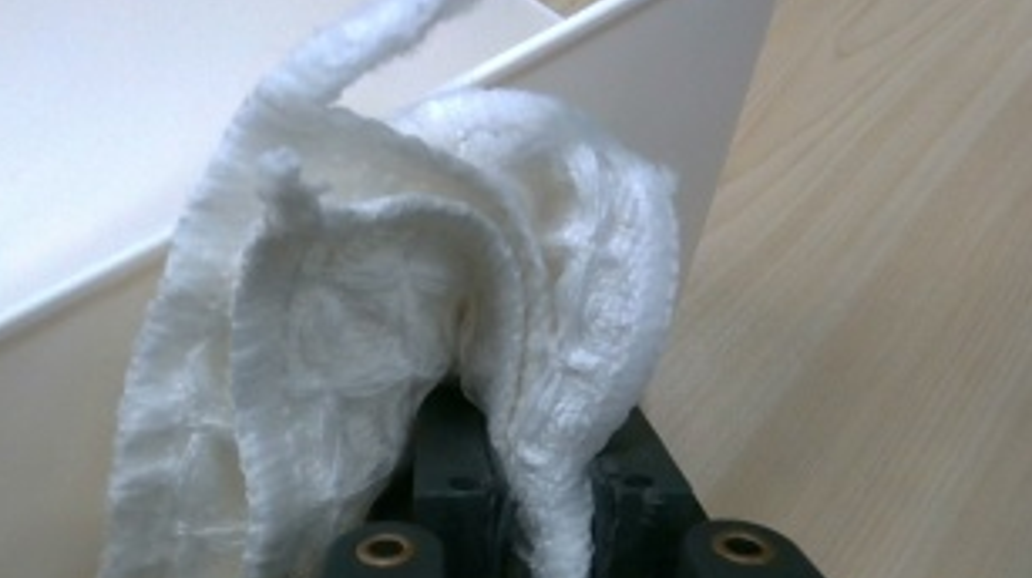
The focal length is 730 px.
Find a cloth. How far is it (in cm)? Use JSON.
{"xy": [421, 364], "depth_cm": 9.2}
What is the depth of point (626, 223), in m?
0.083
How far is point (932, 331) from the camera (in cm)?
23.0
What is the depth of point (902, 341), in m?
0.229
